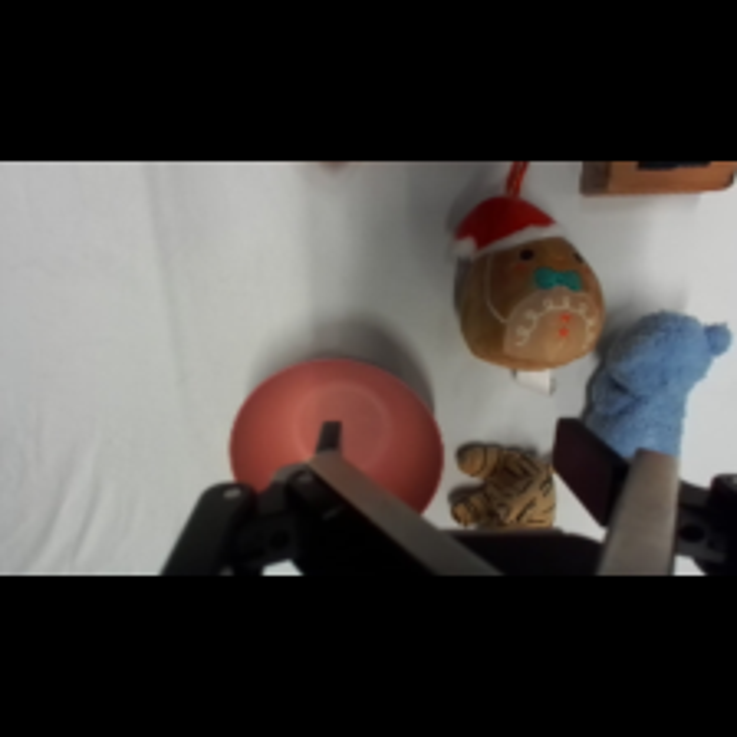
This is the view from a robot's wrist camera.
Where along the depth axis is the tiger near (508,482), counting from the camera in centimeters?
around 35.6 centimetres
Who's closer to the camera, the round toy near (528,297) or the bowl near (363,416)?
the round toy
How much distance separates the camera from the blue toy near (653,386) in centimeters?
around 30.3 centimetres
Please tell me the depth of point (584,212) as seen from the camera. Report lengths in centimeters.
around 31.8 centimetres
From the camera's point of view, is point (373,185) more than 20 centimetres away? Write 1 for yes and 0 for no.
1
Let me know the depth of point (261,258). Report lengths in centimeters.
around 33.7 centimetres
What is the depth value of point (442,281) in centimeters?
around 33.8 centimetres
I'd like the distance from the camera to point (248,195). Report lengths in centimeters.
around 32.2 centimetres
